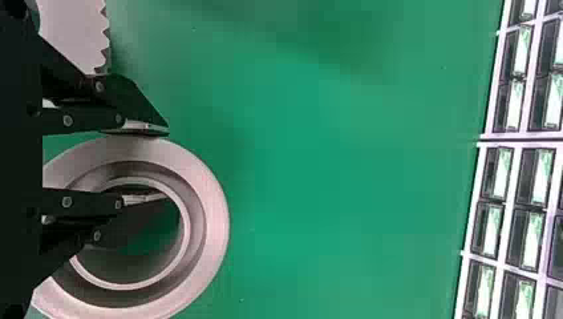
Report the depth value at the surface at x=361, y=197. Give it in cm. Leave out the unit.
31.2
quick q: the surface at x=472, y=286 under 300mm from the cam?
no
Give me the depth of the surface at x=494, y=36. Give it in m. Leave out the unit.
0.428
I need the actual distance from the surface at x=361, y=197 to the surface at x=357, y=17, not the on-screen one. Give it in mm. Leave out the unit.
191
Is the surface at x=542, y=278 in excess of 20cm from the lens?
yes
